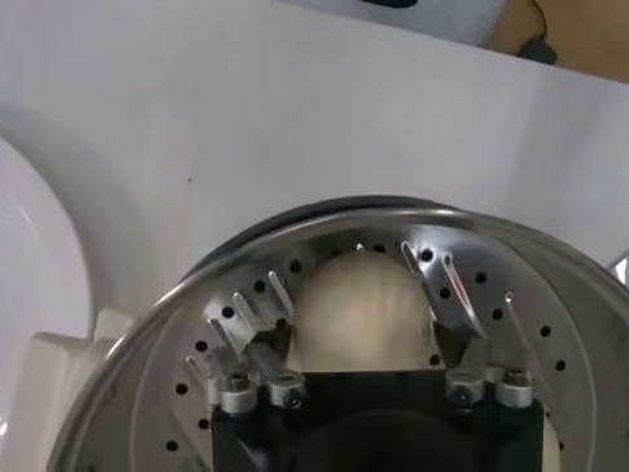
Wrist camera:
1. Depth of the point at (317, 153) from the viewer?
377 mm
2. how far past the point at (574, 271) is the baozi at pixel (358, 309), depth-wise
63 mm
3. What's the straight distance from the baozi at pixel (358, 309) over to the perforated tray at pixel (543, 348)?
119 mm
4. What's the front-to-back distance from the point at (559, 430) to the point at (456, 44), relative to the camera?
116 mm
